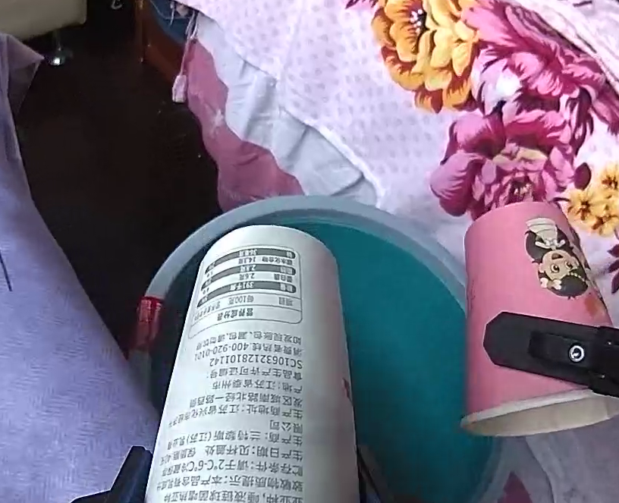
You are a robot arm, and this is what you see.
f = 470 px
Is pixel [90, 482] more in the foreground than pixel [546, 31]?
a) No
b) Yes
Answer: b
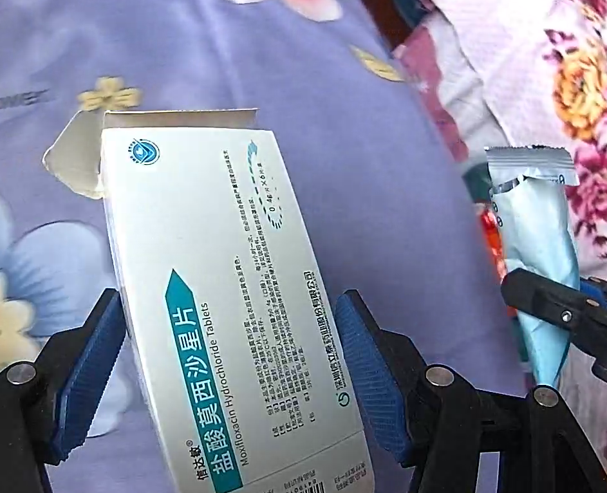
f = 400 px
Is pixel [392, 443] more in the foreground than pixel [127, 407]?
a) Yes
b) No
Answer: a
